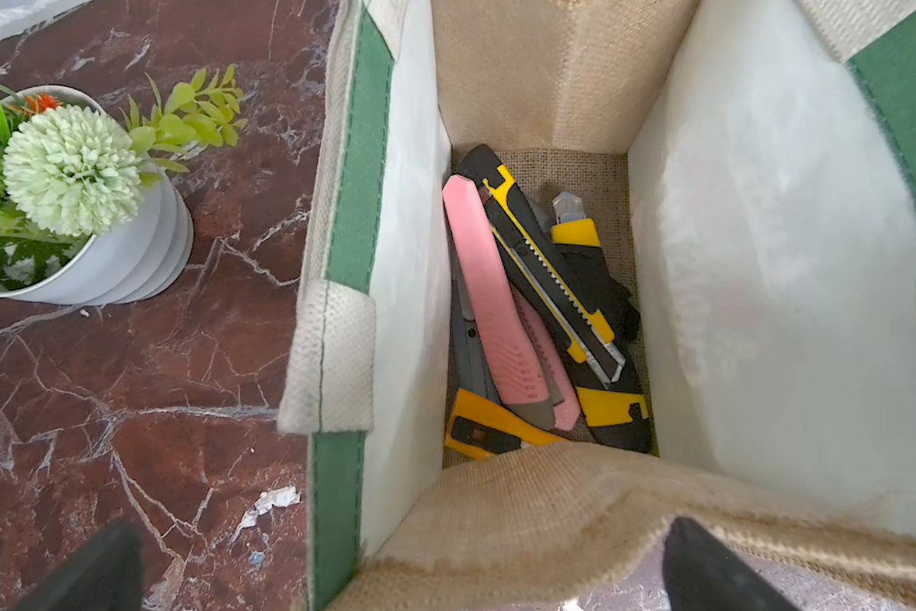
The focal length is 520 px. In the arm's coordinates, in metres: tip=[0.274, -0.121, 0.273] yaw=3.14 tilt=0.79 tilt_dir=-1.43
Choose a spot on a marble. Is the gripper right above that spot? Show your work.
Marble: pixel (127, 398)
Going straight down, the gripper lands at: (460, 465)
Offset right in the picture ~ -0.253 m
Offset up in the picture ~ 0.042 m
Picture right, in the arm's axes = (cos(yaw), sin(yaw)) = (cos(3.14), sin(3.14)) = (-1.000, 0.002)
Picture up, in the arm's axes = (-sin(yaw), cos(yaw)) = (-0.002, -1.000)
Move = offset right * picture right + offset up * picture up = -0.253 * (-1.000, 0.002) + 0.042 * (-0.002, -1.000) = (0.253, -0.043) m
Target = tip + move = (0.274, -0.121) + (0.253, -0.043) = (0.527, -0.164) m
Length of the move = sqrt(0.253**2 + (-0.043)**2) = 0.257 m
Lined up (within 0.02 m)? 0.257 >= 0.02, so no
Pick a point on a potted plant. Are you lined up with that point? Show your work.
Potted plant: pixel (24, 187)
Going straight down, the gripper lands at: (460, 465)
Offset right in the picture ~ -0.206 m
Offset up in the picture ~ 0.128 m
Picture right, in the arm's axes = (cos(yaw), sin(yaw)) = (cos(3.14), sin(3.14)) = (-1.000, 0.002)
Picture up, in the arm's axes = (-sin(yaw), cos(yaw)) = (-0.002, -1.000)
Move = offset right * picture right + offset up * picture up = -0.206 * (-1.000, 0.002) + 0.128 * (-0.002, -1.000) = (0.206, -0.128) m
Target = tip + move = (0.274, -0.121) + (0.206, -0.128) = (0.480, -0.249) m
Length of the move = sqrt(0.206**2 + (-0.128)**2) = 0.243 m
Lined up (within 0.02 m)? 0.243 >= 0.02, so no
